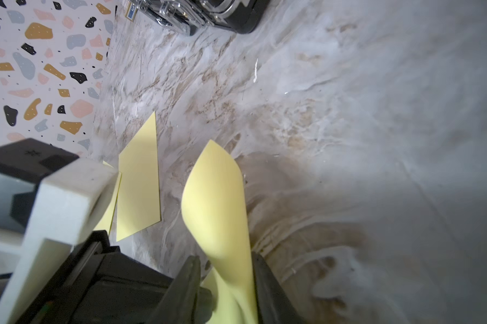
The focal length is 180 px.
sideways alignment to the paper seen at (139, 192) (metres): left by 0.12
the paper seen at (139, 192) forward offset from fingertips along the gripper's axis (metres): 0.15
